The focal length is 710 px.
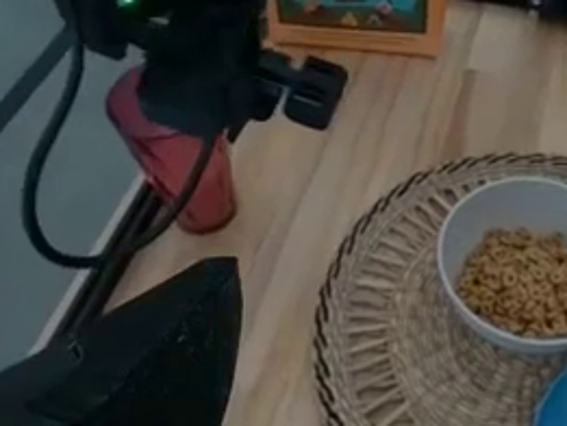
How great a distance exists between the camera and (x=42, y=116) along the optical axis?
204.4 centimetres

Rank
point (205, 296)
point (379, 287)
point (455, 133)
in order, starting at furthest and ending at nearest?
point (455, 133) → point (379, 287) → point (205, 296)

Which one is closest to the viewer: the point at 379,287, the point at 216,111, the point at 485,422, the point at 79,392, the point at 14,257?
the point at 79,392

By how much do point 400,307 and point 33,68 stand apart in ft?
6.049

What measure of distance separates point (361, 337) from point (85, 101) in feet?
5.382

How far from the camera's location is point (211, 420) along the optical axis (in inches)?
3.78

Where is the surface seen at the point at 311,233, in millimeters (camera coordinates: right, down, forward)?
(28, 19, 666)

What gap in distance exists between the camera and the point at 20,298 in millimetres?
1695

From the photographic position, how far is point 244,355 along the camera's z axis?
607 millimetres

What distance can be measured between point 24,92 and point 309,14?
1.544m

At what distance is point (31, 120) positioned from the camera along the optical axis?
80.18 inches

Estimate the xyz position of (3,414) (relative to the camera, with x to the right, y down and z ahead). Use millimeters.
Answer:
(-23, 17, 64)

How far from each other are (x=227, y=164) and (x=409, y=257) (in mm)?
185

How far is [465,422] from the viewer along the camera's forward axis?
541mm

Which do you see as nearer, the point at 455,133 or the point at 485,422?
the point at 485,422

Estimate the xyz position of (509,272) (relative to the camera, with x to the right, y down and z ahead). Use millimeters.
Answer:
(182, 48, 552)

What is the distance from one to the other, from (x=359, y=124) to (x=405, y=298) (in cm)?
21.2

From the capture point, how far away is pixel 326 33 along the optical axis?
2.578ft

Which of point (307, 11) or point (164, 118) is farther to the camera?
point (307, 11)

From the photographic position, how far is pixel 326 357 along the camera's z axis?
0.588 meters

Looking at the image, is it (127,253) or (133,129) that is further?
(127,253)

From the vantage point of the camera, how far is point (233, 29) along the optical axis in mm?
434

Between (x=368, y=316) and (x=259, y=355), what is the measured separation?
3.80 inches
